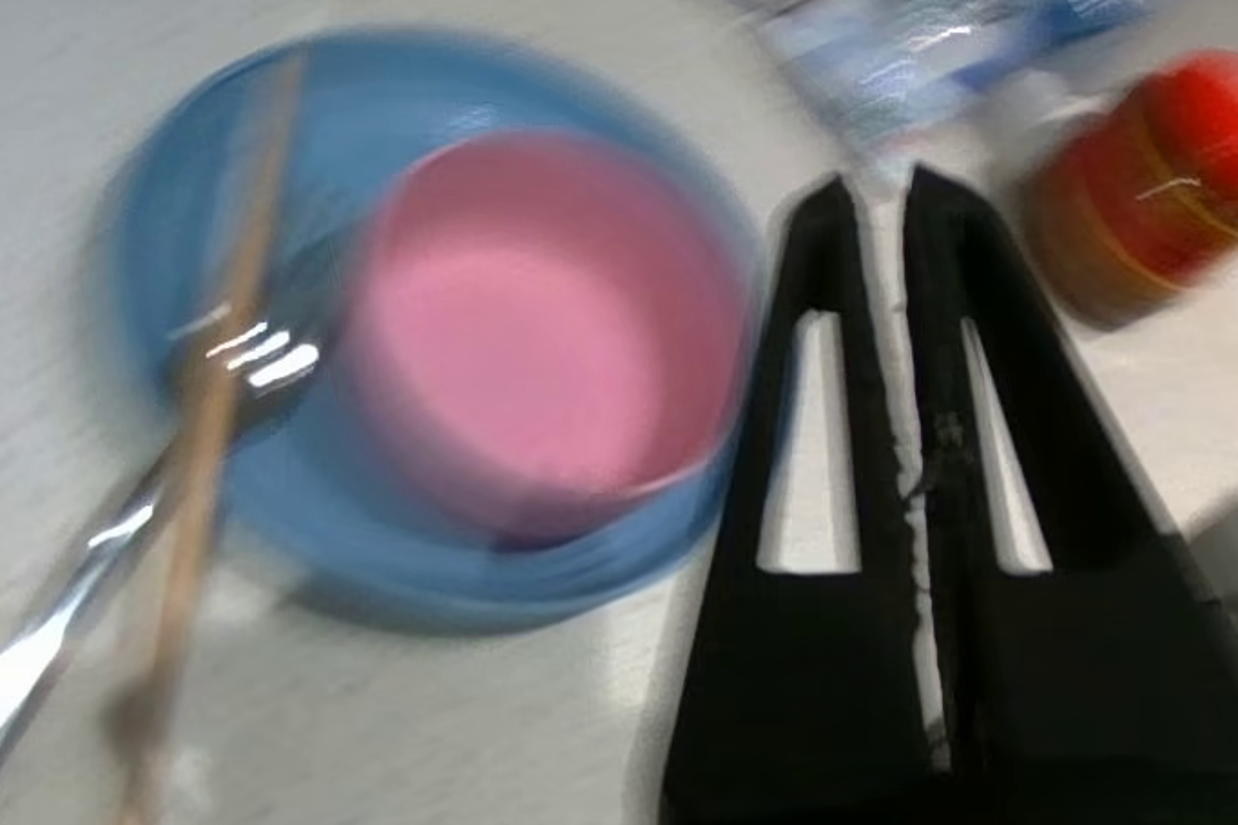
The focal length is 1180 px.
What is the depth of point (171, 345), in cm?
29.9
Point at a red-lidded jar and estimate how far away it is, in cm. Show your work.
Pixel: (1159, 185)
Edge pixels: (1110, 112), (1225, 255)
Span in the image = √((1225 − 1110)² + (255 − 112)²) = 184 px
Actual span ≈ 7.5 cm
Distance from the camera = focal length × actual span ÷ span in the image = 1180 × 7.5 ÷ 184 = 48.1 cm
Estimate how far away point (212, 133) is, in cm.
32.9
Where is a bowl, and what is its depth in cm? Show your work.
Pixel: (546, 294)
Edge pixels: (512, 539), (576, 136)
Span in the image = √((576 − 512)² + (539 − 136)²) = 408 px
Actual span ≈ 12.1 cm
Distance from the camera = focal length × actual span ÷ span in the image = 1180 × 12.1 ÷ 408 = 35.0 cm
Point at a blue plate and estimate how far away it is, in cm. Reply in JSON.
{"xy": [377, 86], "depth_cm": 36.1}
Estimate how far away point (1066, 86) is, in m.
0.534
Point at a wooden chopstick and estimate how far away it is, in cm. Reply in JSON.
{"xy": [207, 397], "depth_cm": 29.6}
